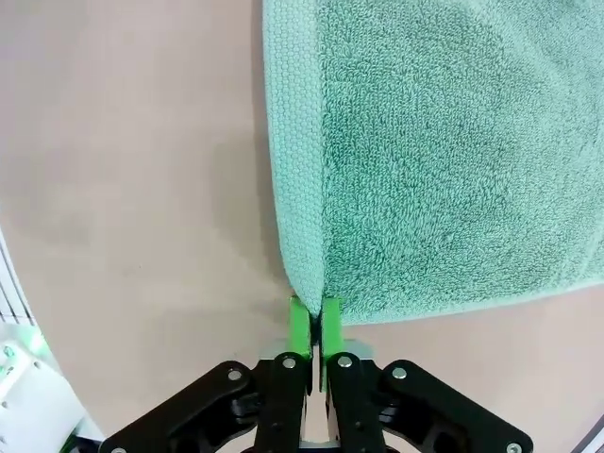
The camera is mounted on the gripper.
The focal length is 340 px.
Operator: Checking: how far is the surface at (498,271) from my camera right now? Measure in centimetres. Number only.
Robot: 15.2
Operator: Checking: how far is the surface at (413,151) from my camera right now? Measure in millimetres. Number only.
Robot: 125
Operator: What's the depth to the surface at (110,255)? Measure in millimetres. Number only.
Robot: 138
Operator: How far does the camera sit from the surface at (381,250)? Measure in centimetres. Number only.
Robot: 13.8
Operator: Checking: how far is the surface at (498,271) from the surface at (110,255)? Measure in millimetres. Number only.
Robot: 186
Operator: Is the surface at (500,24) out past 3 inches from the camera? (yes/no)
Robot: yes
